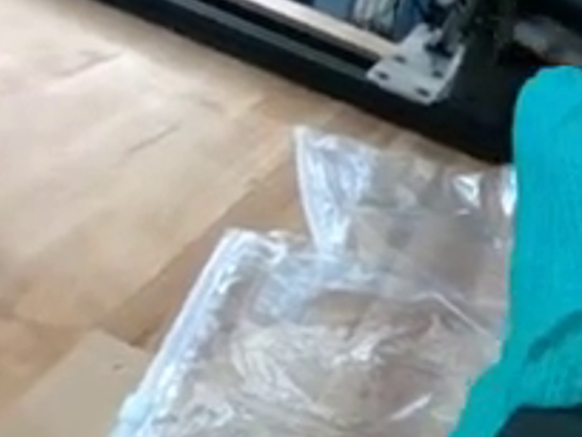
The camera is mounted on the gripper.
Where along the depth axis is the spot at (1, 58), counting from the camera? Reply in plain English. The spot at (1, 58) is at a depth of 22.6 in.
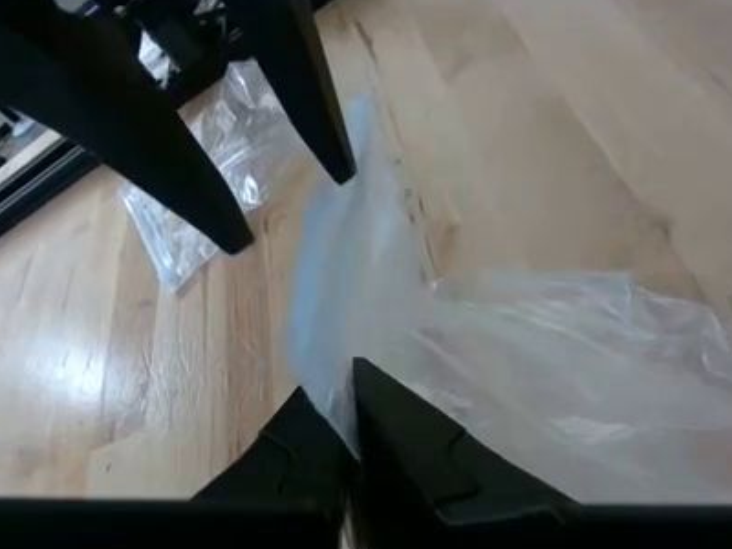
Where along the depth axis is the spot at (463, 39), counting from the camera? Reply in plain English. The spot at (463, 39) is at a depth of 14.2 in.
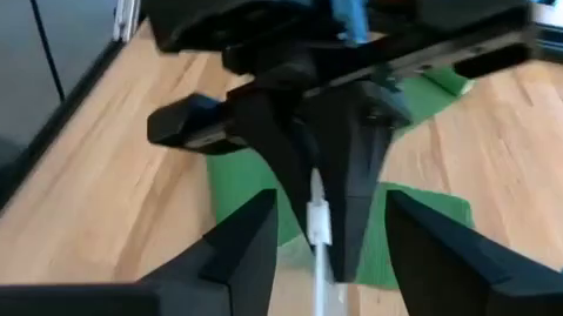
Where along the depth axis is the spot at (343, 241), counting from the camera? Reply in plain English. The spot at (343, 241) is at a depth of 6.1 in.
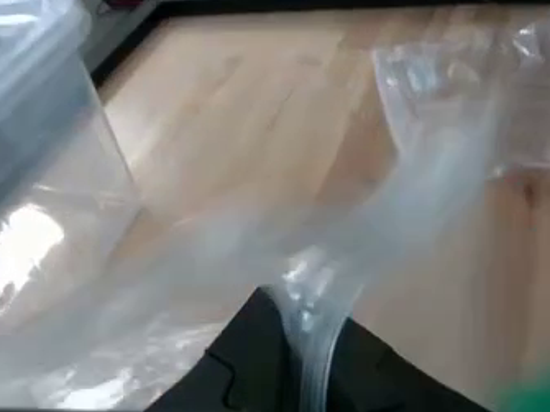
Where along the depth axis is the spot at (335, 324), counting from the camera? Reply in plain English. The spot at (335, 324) is at a depth of 3.5 in.
